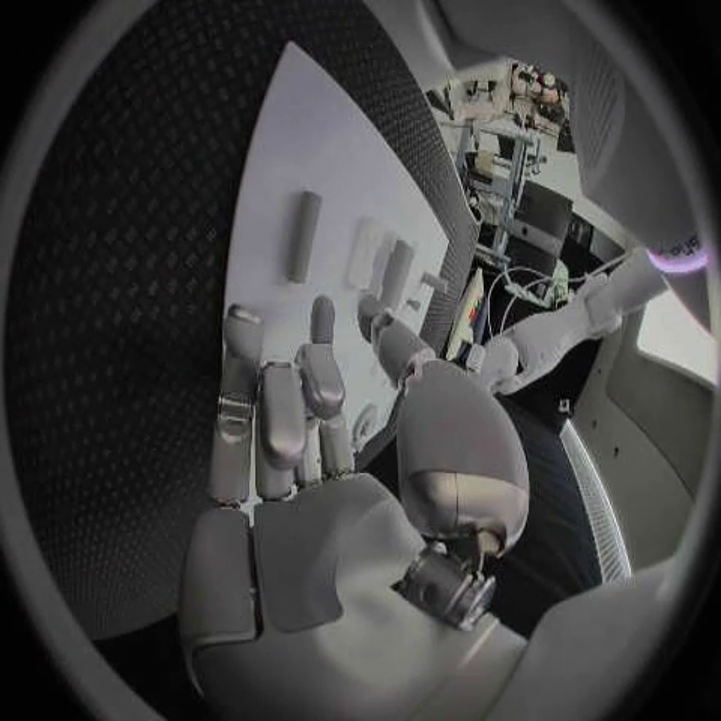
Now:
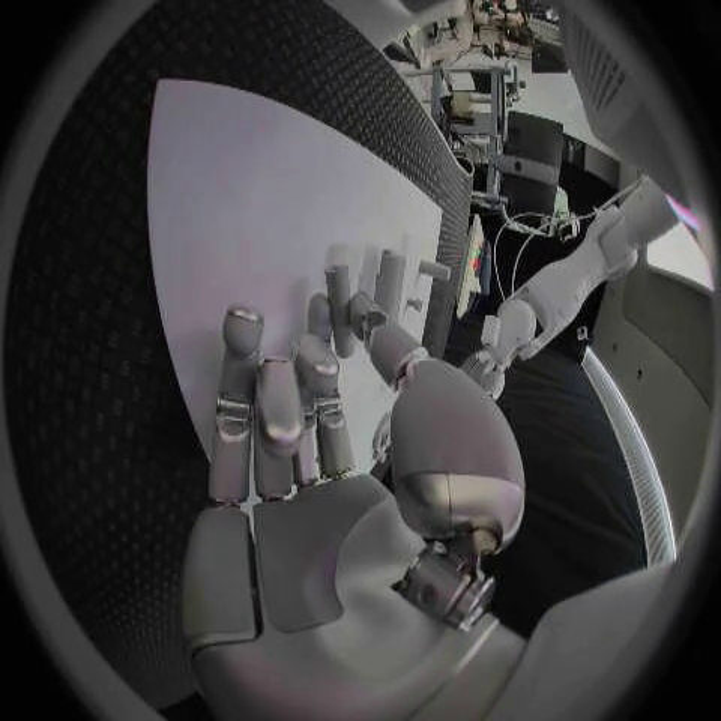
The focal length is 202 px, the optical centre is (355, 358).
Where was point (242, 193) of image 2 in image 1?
[315, 144]
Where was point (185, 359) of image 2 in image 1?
[239, 232]
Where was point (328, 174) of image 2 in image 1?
[370, 165]
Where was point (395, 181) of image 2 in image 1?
[415, 195]
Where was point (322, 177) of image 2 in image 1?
[366, 165]
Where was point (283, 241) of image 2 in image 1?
[331, 193]
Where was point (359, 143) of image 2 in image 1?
[395, 155]
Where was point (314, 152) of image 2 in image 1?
[365, 145]
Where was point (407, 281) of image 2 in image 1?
[410, 284]
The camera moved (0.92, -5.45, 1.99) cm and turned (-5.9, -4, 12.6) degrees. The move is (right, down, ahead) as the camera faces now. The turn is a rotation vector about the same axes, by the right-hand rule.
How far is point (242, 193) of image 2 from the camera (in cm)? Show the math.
Match in image 1: (315, 144)
Lens distortion: too large to triangulate
Depth ≈ 7.8 cm
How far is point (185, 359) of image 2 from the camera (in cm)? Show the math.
Match in image 1: (239, 232)
Lens distortion: too large to triangulate
Depth ≈ 7.8 cm
